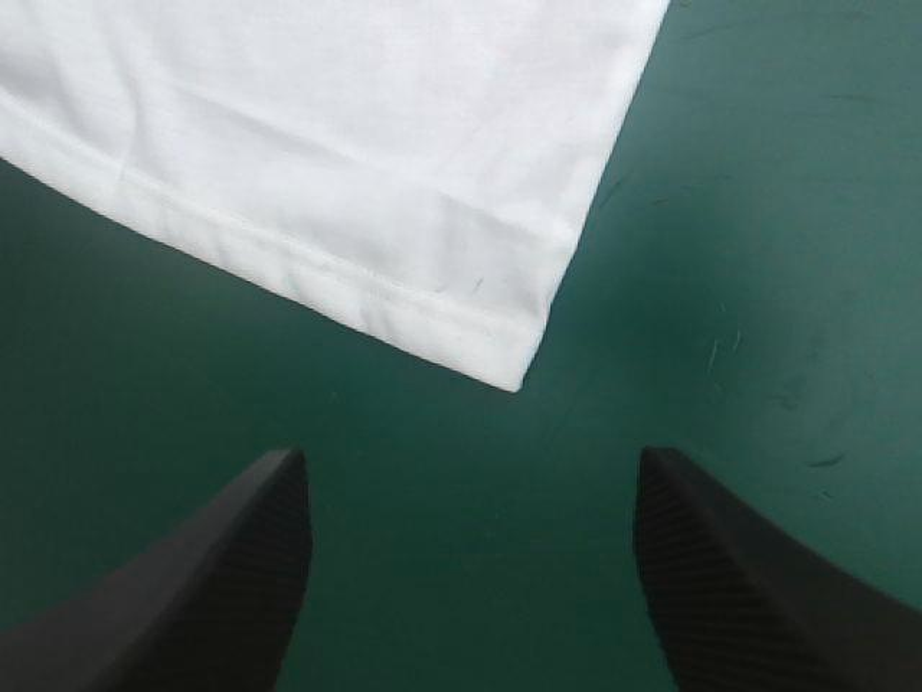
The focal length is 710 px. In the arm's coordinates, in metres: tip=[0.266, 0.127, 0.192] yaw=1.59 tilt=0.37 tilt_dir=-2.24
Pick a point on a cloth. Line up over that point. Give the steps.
Cloth: at (389, 162)
Where the gripper would land: (565, 367)
Error right in the picture ≈ -0.059 m
Error up in the picture ≈ 0.065 m
Picture right, in the arm's axes = (cos(yaw), sin(yaw)) = (cos(1.59), sin(1.59)) = (-0.019, 1.000)
Picture up, in the arm's axes = (-sin(yaw), cos(yaw)) = (-1.000, -0.019)
Move = error right · picture right + error up · picture up = -0.059 · (-0.019, 1.000) + 0.065 · (-1.000, -0.019) = (-0.064, -0.060) m
Target = tip + move = (0.266, 0.127) + (-0.064, -0.060) = (0.202, 0.067) m
Distance to move = √((-0.064)² + (-0.060)²) = 0.088 m
Already lined up (within 0.02 m)? 0.088 ≥ 0.02, so no
